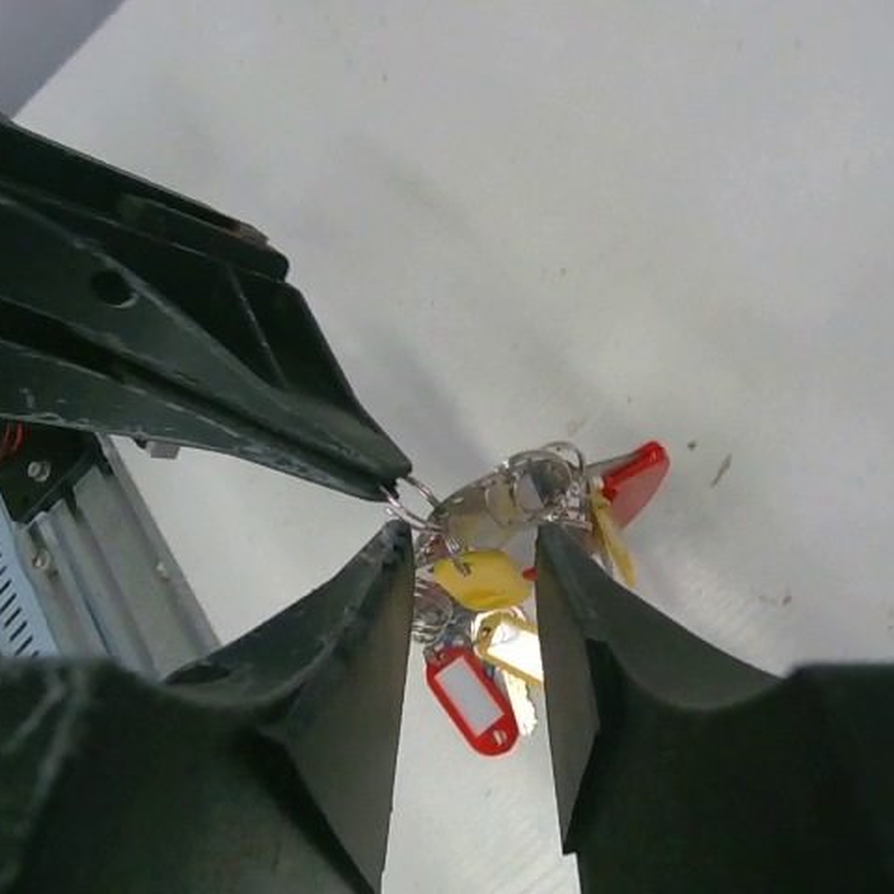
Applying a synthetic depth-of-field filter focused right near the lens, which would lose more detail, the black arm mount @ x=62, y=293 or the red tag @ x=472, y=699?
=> the red tag
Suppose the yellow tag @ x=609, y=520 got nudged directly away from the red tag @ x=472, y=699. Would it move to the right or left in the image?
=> right
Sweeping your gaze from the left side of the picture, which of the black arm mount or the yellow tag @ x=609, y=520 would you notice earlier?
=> the black arm mount
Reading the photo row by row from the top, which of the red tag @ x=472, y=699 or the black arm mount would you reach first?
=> the black arm mount
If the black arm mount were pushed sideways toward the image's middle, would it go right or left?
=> right
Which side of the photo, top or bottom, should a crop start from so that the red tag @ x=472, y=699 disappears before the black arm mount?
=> bottom
